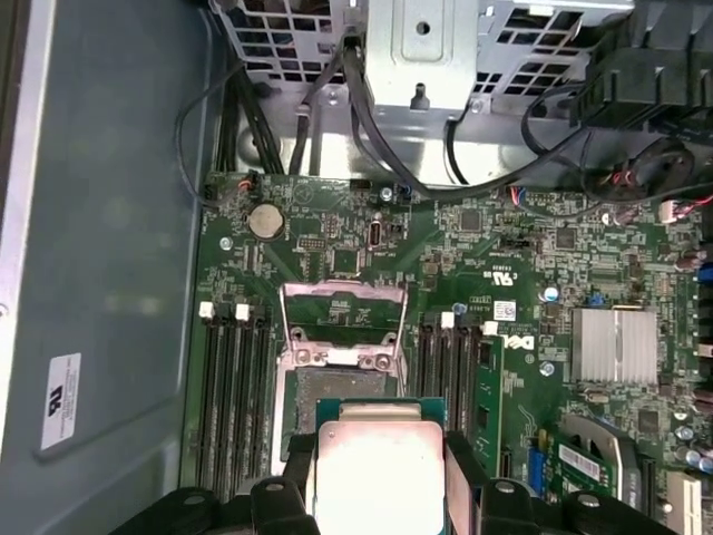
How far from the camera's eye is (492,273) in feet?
0.868

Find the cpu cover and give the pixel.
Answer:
(342, 292)

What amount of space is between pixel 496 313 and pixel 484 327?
2.3 cm

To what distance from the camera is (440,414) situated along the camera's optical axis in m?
0.156

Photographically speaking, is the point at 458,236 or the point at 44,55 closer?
the point at 44,55

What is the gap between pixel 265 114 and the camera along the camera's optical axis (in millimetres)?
292

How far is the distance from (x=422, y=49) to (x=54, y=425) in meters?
0.202

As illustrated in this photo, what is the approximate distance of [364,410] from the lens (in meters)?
0.154

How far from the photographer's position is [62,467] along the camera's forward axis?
0.501ft

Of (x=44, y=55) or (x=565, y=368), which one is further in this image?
(x=565, y=368)

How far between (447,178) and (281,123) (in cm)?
11.5

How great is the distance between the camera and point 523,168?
257 mm

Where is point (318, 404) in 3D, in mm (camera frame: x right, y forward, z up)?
(-12, 152, -45)

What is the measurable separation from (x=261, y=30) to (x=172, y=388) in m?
0.198

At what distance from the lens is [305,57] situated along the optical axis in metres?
0.252

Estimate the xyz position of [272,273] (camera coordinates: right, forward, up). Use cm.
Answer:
(-4.9, 26.5, -0.1)

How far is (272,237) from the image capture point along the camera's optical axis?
0.863 feet

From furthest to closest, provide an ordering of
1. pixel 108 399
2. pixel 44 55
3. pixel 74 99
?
pixel 108 399 → pixel 74 99 → pixel 44 55
